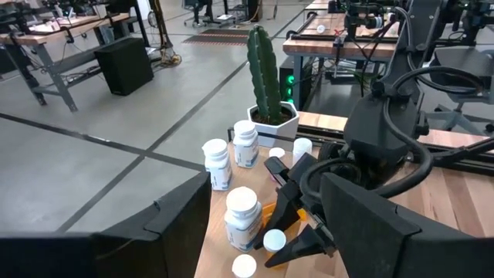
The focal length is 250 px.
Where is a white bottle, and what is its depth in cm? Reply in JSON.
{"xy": [244, 208], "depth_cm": 31.2}
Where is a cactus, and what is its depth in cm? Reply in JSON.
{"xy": [261, 57], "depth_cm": 57.5}
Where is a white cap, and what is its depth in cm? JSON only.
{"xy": [275, 238], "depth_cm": 30.3}
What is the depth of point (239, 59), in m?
4.031
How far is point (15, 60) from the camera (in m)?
2.669
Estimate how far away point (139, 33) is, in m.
4.340
